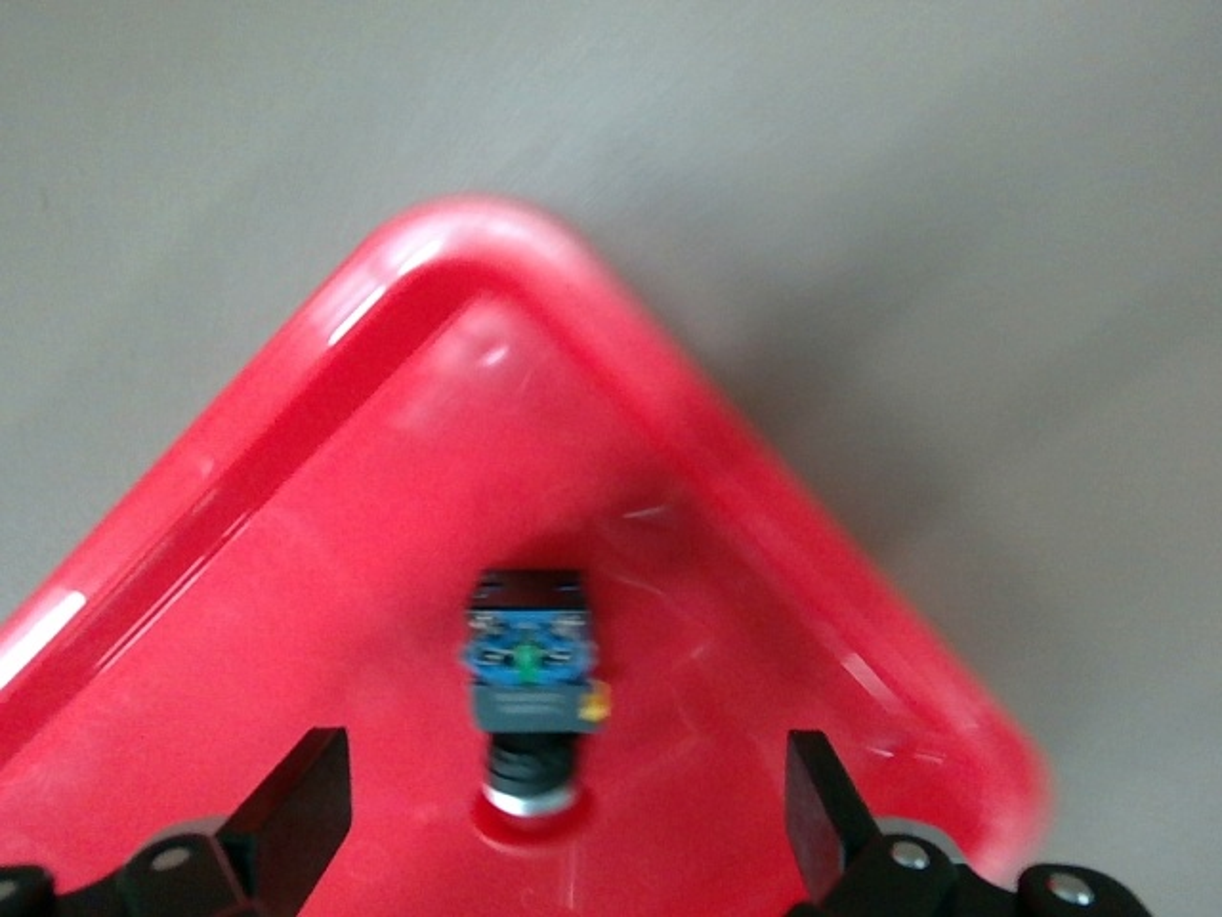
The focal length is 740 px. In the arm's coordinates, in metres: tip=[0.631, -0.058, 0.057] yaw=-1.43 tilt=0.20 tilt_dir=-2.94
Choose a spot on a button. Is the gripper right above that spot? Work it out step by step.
Button: at (529, 684)
Spot straight below the gripper: (576, 657)
Error right in the picture ≈ -0.012 m
Error up in the picture ≈ -0.008 m
Picture right, in the arm's axes = (cos(yaw), sin(yaw)) = (cos(-1.43), sin(-1.43)) = (0.140, -0.990)
Picture up, in the arm's axes = (-sin(yaw), cos(yaw)) = (0.990, 0.140)
Move = error right × picture right + error up × picture up = -0.012 × (0.140, -0.990) + (-0.008) × (0.990, 0.140) = (-0.010, 0.011) m
New position = tip + move = (0.631, -0.058) + (-0.010, 0.011) = (0.621, -0.047) m
Distance to move = √((-0.010)² + 0.011²) = 0.015 m
Lined up (within 0.02 m)? 0.015 < 0.02, so yes
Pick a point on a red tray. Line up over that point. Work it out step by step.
Red tray: at (289, 633)
Spot straight below the gripper: (576, 657)
Error right in the picture ≈ -0.090 m
Error up in the picture ≈ -0.005 m (measured parallel to the ground, though from here the point appears above the landing spot)
Picture right, in the arm's axes = (cos(yaw), sin(yaw)) = (cos(-1.43), sin(-1.43)) = (0.140, -0.990)
Picture up, in the arm's axes = (-sin(yaw), cos(yaw)) = (0.990, 0.140)
Move = error right × picture right + error up × picture up = -0.090 × (0.140, -0.990) + (-0.005) × (0.990, 0.140) = (-0.018, 0.088) m
New position = tip + move = (0.631, -0.058) + (-0.018, 0.088) = (0.613, 0.030) m
Distance to move = √((-0.018)² + 0.088²) = 0.090 m
Lined up already (within 0.02 m)? 0.090 ≥ 0.02, so no
